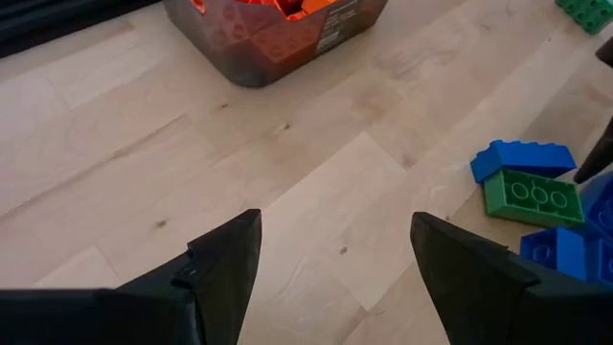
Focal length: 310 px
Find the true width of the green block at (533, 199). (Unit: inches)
1.4 inches
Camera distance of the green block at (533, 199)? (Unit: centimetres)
23.1 centimetres
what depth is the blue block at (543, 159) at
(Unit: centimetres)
23.5 centimetres
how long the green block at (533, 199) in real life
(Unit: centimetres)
7.0 centimetres
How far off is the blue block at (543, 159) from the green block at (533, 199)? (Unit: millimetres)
33 millimetres
